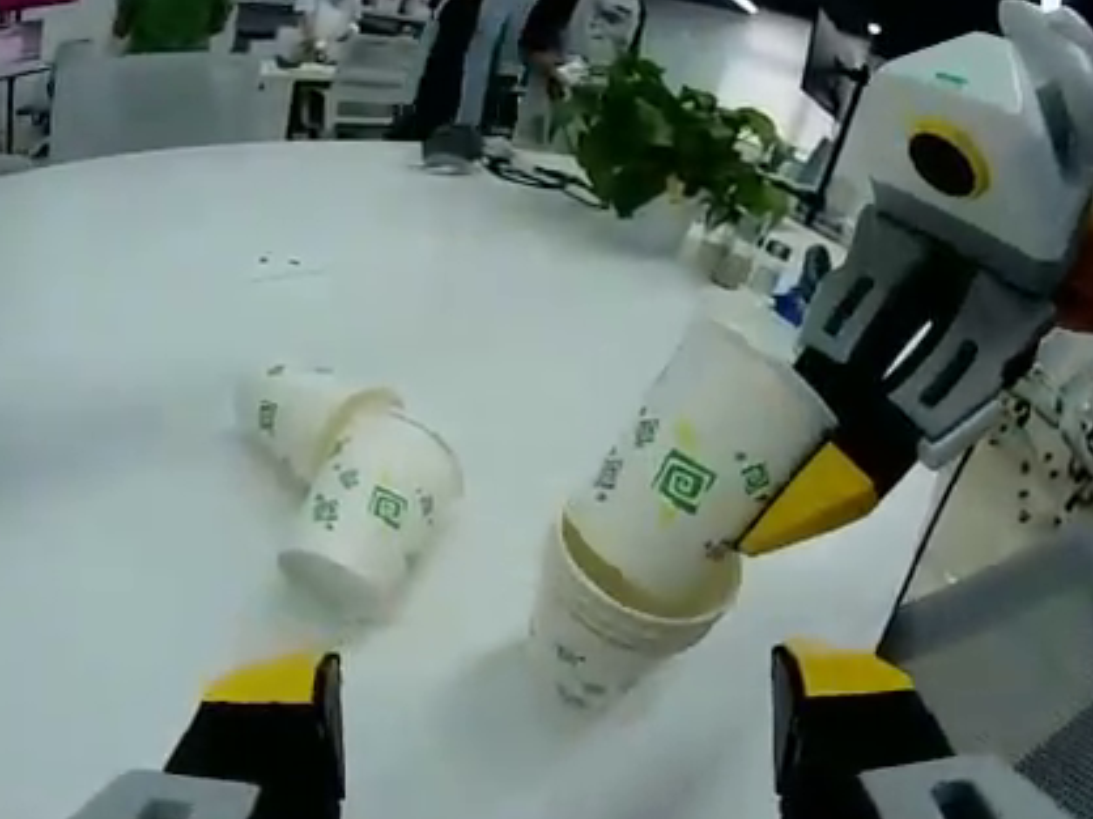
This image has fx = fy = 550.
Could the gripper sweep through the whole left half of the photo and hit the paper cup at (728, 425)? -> no
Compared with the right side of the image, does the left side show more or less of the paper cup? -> less
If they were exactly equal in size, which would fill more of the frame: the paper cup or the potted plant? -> the paper cup
